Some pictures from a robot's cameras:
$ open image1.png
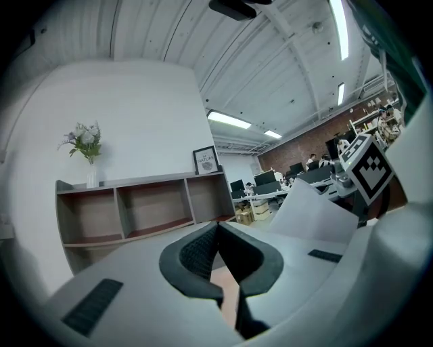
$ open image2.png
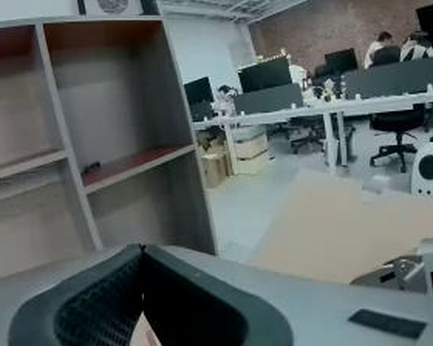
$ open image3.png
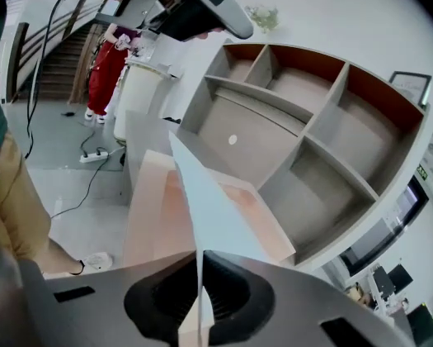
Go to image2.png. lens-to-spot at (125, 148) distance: 0.51 metres
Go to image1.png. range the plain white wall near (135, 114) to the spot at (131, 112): 0.04 metres
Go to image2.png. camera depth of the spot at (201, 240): 0.60 metres
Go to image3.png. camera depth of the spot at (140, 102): 0.99 metres
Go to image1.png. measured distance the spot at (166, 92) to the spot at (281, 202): 4.85 metres
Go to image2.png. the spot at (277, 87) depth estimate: 2.45 metres
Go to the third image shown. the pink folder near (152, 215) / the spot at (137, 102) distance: 1.27 metres
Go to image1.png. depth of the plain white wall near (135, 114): 0.53 metres
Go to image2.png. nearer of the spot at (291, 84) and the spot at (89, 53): The spot at (89, 53)
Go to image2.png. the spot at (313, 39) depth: 4.56 metres
